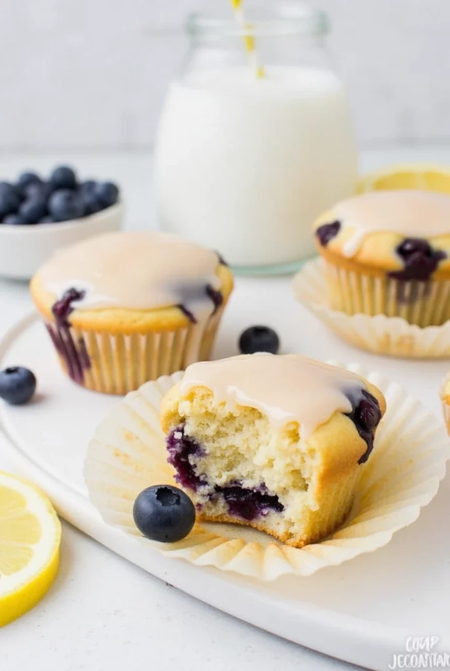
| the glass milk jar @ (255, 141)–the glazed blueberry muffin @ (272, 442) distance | 19 centimetres |
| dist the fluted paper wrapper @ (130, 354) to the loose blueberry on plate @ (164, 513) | 11 centimetres |
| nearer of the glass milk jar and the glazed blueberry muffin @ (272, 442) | The glazed blueberry muffin |
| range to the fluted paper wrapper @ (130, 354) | 45 centimetres |
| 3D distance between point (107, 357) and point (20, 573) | 12 centimetres |
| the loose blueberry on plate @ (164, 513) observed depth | 35 centimetres |
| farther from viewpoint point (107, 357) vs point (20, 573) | Point (107, 357) |
